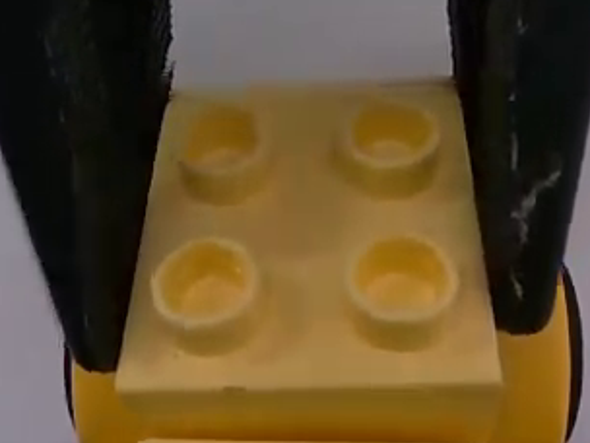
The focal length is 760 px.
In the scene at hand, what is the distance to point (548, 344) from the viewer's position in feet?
0.269

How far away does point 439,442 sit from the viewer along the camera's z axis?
68mm

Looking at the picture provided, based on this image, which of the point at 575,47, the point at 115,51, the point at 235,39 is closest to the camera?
the point at 575,47

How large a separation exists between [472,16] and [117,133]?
4.0cm

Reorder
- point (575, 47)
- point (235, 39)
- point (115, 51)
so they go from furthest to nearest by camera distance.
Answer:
point (235, 39) > point (115, 51) > point (575, 47)

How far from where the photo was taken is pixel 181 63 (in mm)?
158

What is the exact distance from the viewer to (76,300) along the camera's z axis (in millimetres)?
68

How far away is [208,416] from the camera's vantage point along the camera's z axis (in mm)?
68

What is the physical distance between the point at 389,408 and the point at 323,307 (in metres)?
0.011

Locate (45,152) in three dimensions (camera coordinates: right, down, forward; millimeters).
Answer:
(-21, -6, 63)

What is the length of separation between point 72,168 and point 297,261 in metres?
0.022

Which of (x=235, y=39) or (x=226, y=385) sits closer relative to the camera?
(x=226, y=385)

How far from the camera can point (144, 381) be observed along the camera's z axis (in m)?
0.068

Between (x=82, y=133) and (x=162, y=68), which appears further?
(x=162, y=68)

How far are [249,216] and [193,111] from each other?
1.4 cm

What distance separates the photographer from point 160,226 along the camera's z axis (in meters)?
0.076

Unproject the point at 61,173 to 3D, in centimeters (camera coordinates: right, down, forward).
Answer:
(-1.9, -0.4, 6.4)

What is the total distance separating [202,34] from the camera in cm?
16.3

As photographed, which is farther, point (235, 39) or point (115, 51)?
point (235, 39)

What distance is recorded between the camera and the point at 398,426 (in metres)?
0.067

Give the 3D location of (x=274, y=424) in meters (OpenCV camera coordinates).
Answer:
(-0.002, 0.018, 0.068)
